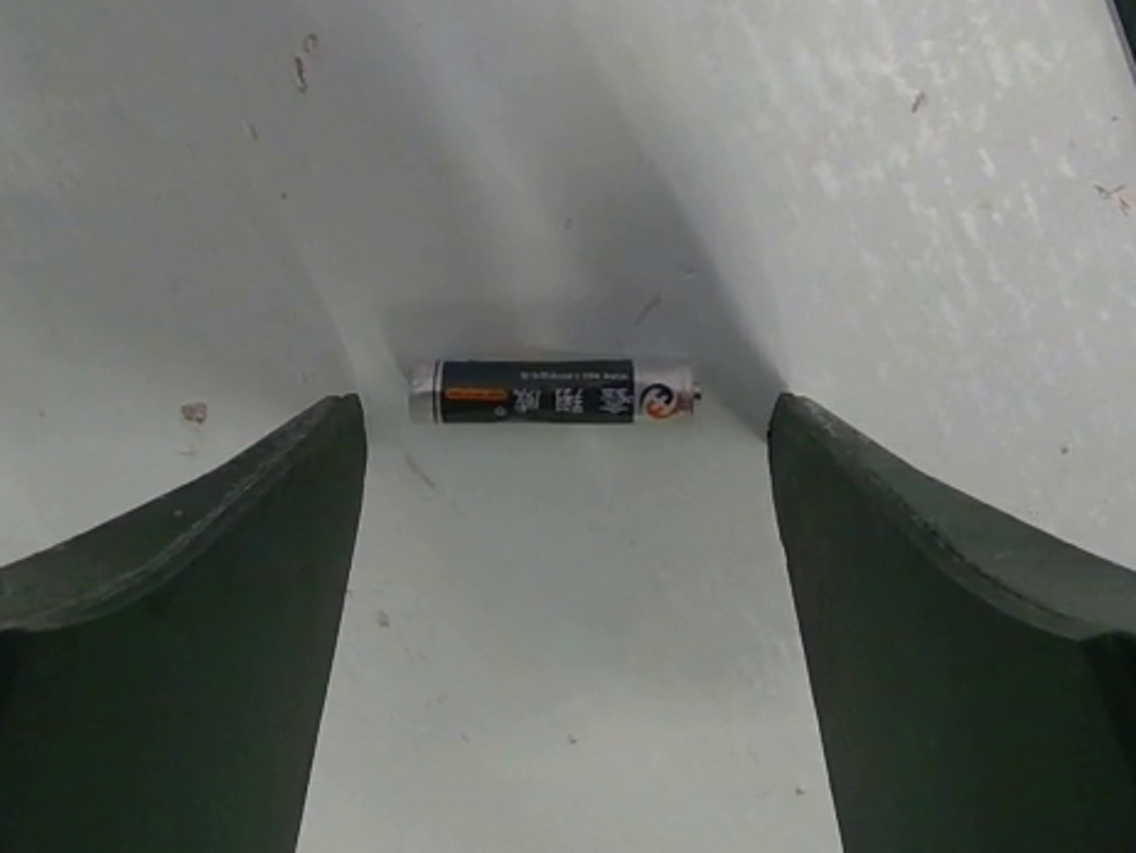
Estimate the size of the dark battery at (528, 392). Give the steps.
Real span: about 4.4 cm
Edge pixels: (411, 392), (699, 392)
Span in pixels = 699 - 411 = 288 px
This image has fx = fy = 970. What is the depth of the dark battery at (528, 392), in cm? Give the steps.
Depth = focal length * real span / span in pixels = 970 * 4.4 / 288 = 14.8 cm
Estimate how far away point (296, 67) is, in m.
0.137
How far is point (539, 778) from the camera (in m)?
0.174
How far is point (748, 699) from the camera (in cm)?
16.9
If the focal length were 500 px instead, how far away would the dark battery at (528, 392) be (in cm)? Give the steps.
Depth = focal length * real span / span in pixels = 500 * 4.4 / 288 = 7.6 cm
